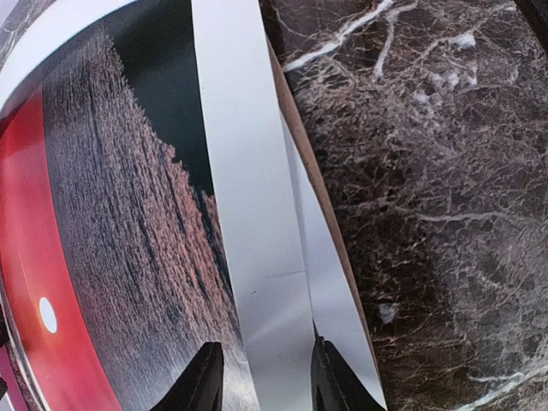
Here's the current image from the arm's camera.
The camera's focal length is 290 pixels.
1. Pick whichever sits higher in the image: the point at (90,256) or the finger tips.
the point at (90,256)
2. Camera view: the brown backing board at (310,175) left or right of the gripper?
right
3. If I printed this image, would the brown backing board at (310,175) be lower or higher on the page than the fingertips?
higher
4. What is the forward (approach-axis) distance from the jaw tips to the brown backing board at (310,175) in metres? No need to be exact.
roughly 0.03 m
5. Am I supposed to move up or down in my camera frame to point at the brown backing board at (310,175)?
up
